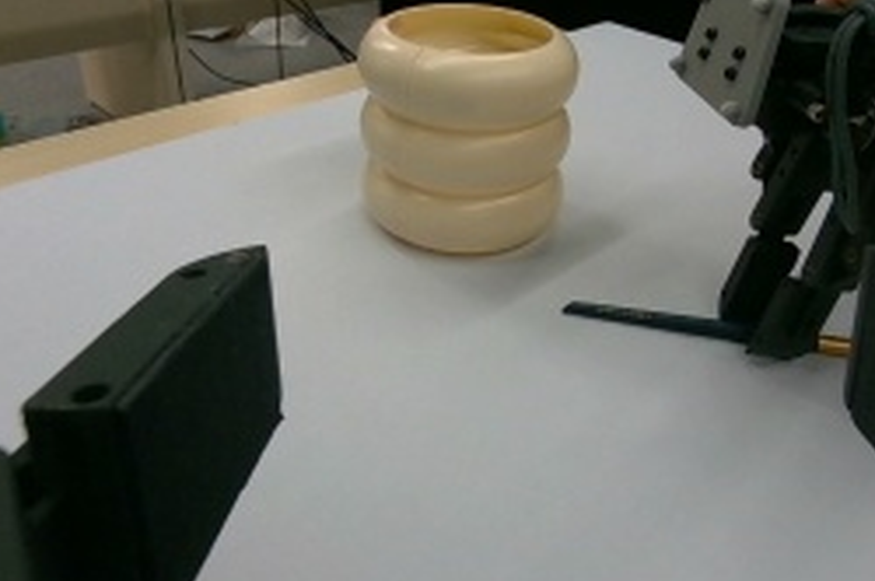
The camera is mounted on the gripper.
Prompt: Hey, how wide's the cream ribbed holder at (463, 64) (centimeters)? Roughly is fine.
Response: around 10 centimeters

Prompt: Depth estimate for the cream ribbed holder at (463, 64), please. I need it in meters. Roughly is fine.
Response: around 0.32 meters

